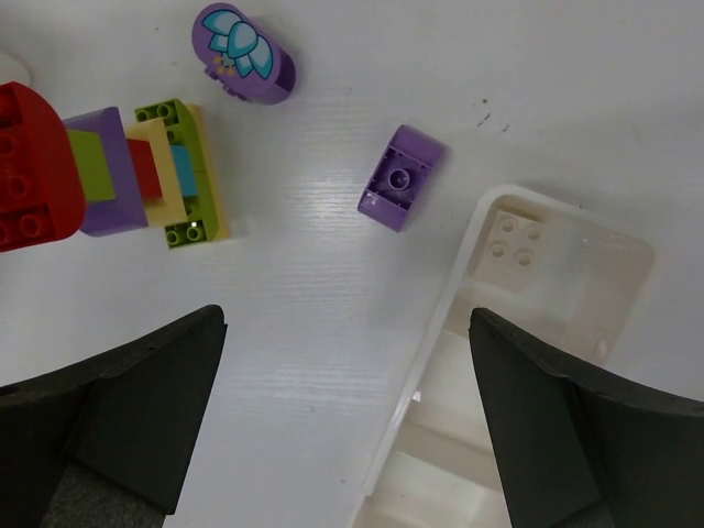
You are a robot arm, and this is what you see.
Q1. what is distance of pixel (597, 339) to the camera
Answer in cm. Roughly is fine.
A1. 24 centimetres

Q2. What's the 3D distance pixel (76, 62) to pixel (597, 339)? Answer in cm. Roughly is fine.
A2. 40 centimetres

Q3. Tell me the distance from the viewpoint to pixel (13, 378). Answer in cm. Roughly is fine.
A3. 37 centimetres

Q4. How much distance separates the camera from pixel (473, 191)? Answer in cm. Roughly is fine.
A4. 28 centimetres

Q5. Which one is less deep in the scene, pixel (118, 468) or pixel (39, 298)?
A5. Pixel (118, 468)

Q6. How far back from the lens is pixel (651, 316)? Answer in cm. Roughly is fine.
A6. 28 centimetres

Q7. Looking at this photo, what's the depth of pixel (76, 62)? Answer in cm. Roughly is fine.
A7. 31 centimetres

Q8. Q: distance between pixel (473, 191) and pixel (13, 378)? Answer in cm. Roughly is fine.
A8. 41 centimetres

